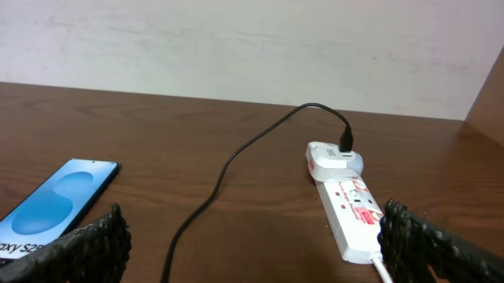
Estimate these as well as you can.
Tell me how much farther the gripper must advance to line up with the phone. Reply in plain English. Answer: Close to 15.3 centimetres.
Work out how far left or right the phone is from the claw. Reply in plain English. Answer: My estimate is 23.1 centimetres left.
